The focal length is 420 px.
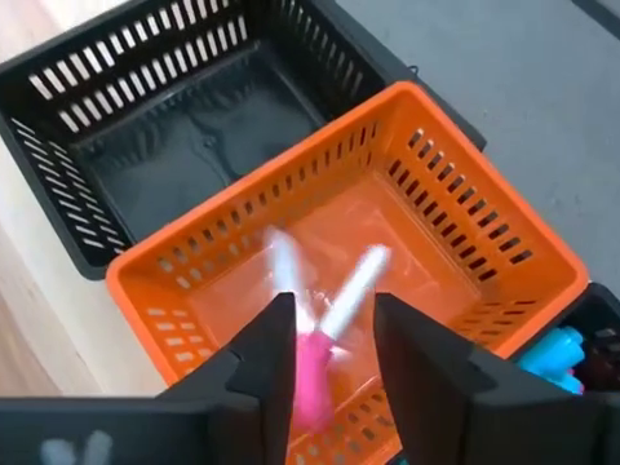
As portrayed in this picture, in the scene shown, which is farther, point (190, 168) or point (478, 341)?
point (190, 168)

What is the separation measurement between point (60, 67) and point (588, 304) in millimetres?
260

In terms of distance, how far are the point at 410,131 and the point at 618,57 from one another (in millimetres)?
1548

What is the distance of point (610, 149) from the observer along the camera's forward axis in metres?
1.24

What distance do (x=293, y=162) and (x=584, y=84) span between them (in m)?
1.47

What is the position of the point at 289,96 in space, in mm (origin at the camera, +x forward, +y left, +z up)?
(245, 12, 80)

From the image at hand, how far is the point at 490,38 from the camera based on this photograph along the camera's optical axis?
133.1 centimetres

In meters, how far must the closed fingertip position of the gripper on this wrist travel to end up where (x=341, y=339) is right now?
0.10

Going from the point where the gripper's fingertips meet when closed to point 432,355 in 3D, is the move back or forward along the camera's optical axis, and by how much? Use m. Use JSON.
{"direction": "back", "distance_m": 0.038}

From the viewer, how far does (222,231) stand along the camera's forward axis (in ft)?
0.60

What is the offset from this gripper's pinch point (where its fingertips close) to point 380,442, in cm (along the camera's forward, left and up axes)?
(3.5, -1.8, -5.3)

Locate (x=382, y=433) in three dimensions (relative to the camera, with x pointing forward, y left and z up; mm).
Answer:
(149, -26, -71)

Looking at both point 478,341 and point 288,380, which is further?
point 478,341

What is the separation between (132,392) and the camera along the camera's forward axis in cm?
19.2

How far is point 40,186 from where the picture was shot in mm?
163

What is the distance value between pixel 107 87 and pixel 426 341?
0.21m

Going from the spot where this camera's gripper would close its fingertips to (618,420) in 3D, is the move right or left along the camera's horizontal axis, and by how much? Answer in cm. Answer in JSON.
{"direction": "right", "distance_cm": 2.0}

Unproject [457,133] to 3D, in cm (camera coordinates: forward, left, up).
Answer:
(18.1, -6.3, 4.2)

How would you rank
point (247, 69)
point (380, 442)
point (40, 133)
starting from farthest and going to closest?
point (247, 69) > point (40, 133) > point (380, 442)

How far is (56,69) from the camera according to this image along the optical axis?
0.624 ft

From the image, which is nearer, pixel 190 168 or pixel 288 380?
pixel 288 380

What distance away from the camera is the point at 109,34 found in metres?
0.20

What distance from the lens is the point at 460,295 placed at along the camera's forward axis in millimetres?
213

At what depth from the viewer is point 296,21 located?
21.9 cm

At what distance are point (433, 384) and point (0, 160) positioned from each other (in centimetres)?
25.3

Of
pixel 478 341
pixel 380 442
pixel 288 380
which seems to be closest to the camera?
pixel 288 380

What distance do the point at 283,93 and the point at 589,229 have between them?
1199 mm
